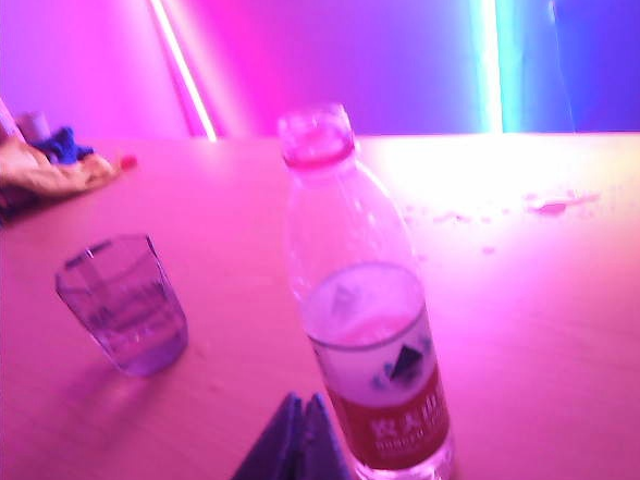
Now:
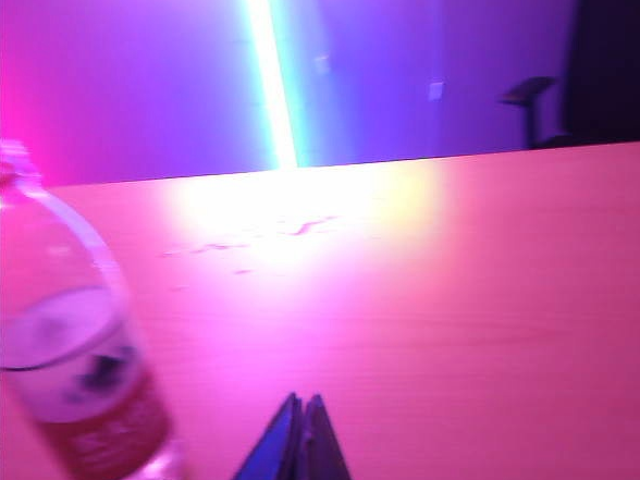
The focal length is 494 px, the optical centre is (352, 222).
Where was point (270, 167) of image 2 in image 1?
[480, 129]
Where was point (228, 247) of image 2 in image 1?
[470, 219]
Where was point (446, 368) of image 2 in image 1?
out of view
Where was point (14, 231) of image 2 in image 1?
[345, 210]
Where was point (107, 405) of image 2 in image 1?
[407, 397]
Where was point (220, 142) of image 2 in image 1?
[430, 99]
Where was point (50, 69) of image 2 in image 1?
[284, 27]
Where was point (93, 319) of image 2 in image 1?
[406, 309]
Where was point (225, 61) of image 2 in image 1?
[446, 14]
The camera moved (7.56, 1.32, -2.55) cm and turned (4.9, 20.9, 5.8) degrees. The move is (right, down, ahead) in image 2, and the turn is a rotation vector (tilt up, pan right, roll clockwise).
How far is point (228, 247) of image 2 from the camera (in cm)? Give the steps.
Same point in image 1: (470, 219)
Lens distortion: small
With the camera's turn undone = (470, 219) rotated by (-4.9, -20.9, -5.8) degrees = (289, 259)
Shift in x = 289 - 228 = 61 px
Pixels from centre = 289 - 352 = -63 px
Depth = (focal length × move right - pixels from centre × move ahead) / shift = (494 × 7.56 - (-63) × (-2.55)) / 61 = (3734.64 - 160.65) / 61 = 3573.99 / 61 = 58.6 cm
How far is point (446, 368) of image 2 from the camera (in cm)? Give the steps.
Same point in image 1: out of view, so can't triangulate
Depth by eye ≈ 37.2 cm
